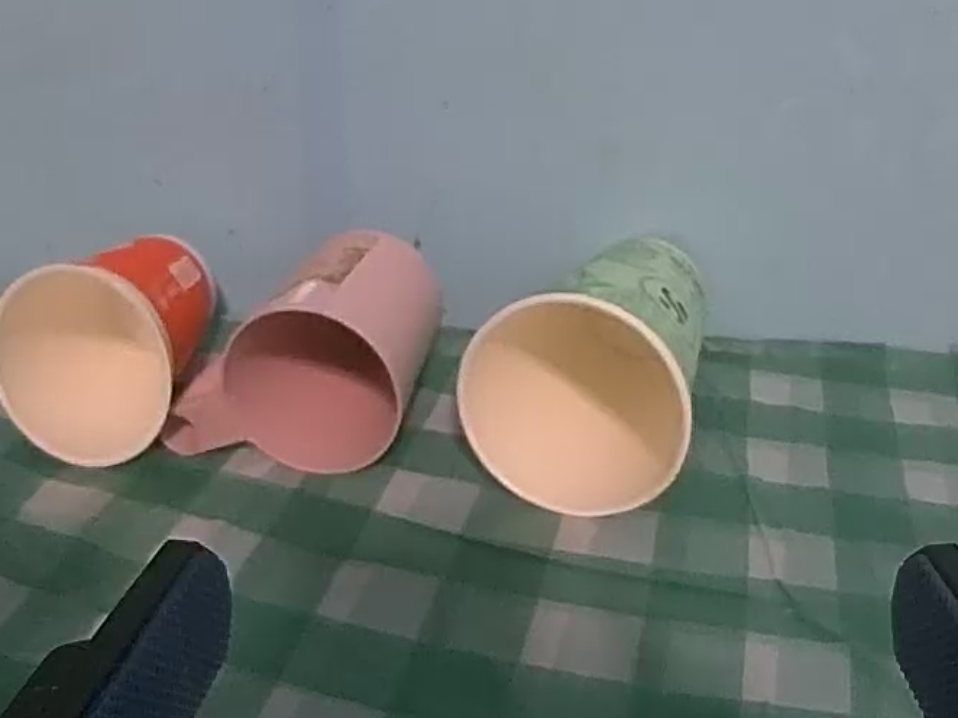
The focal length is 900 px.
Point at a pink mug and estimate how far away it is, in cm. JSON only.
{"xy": [313, 378], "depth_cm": 36.3}
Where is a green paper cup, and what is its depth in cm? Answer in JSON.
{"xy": [570, 385], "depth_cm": 36.8}
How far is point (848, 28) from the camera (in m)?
0.37
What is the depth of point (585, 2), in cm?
37.7
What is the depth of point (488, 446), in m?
0.33
